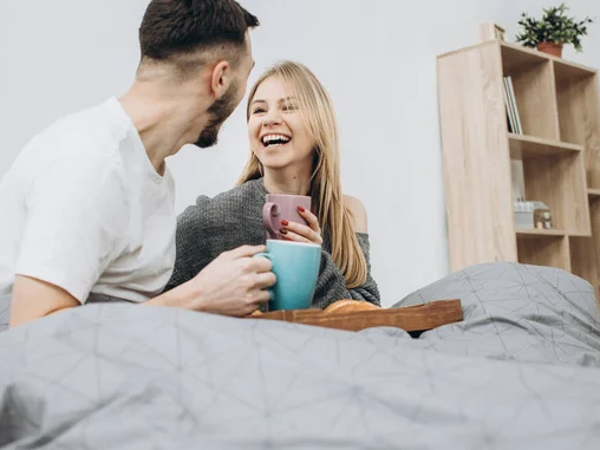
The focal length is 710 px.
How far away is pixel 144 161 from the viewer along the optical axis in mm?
1115

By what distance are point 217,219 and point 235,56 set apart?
539 millimetres

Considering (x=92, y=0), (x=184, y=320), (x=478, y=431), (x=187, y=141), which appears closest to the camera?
(x=478, y=431)

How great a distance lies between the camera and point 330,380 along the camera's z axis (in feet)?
1.95

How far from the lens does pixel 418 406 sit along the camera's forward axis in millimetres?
562

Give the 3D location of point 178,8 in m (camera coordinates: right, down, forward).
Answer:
(-0.21, -0.37, 1.22)

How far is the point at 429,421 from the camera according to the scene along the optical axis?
55 cm

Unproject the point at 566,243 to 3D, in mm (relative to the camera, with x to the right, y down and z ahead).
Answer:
(1188, 84, 3126)

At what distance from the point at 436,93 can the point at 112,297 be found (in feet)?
7.47

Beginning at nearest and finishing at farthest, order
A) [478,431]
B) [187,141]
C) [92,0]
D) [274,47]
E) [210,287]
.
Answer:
[478,431] → [210,287] → [187,141] → [92,0] → [274,47]

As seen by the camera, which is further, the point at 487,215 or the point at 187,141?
the point at 487,215

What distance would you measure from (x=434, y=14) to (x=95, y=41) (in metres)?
1.58

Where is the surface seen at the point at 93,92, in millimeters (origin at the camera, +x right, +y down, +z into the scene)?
(-624, -400, 2159)

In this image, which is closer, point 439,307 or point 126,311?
point 126,311

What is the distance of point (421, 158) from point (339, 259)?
1281 millimetres

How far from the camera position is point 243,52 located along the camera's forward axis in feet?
4.31

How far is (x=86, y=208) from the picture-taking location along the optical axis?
36.4 inches

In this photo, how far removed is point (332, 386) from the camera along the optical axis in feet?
1.93

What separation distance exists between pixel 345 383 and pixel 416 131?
2489 mm

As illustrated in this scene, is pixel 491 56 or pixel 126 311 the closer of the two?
pixel 126 311

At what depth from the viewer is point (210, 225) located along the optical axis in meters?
1.73

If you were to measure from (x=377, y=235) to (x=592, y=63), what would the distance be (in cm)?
206

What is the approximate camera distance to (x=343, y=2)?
2.80 metres
